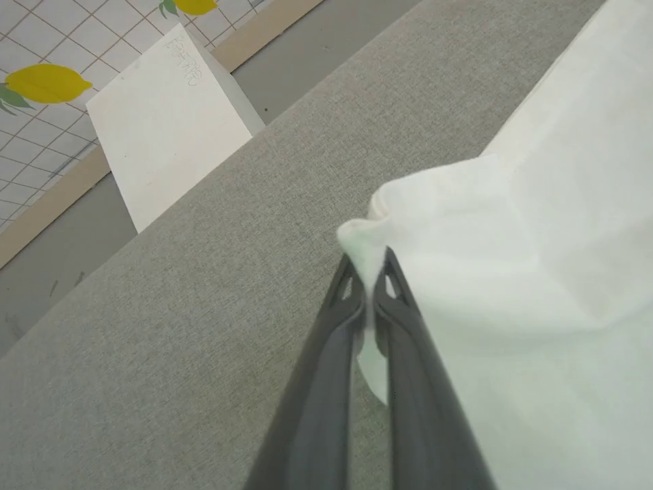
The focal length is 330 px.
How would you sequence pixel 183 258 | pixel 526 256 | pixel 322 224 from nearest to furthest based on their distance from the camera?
1. pixel 526 256
2. pixel 322 224
3. pixel 183 258

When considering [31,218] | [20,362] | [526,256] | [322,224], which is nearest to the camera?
[526,256]

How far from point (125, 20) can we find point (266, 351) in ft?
2.055

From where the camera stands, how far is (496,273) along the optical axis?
0.141m

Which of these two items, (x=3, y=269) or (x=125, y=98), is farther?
(x=3, y=269)

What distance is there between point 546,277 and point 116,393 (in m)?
0.233

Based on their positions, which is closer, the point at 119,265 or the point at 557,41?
the point at 557,41

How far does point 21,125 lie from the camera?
24.20 inches

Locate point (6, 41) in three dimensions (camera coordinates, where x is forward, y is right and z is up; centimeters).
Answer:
(48.8, -46.9, 29.7)

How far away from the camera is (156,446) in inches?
7.20

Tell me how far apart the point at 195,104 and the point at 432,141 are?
1.473 ft

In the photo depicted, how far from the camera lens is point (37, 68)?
54.4cm

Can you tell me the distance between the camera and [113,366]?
0.662 feet

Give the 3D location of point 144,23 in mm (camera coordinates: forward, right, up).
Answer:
(552, -301, 365)

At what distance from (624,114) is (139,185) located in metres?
0.557

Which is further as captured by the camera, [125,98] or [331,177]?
[125,98]

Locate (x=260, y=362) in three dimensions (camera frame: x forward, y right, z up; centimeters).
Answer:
(17.1, -3.3, -5.8)

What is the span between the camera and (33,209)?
77.4 centimetres

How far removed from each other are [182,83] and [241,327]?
48.1cm

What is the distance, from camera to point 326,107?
0.192 metres

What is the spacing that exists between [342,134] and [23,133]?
2.413 ft

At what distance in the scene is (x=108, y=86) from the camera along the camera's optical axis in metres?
0.575

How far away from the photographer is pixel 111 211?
70.5 centimetres
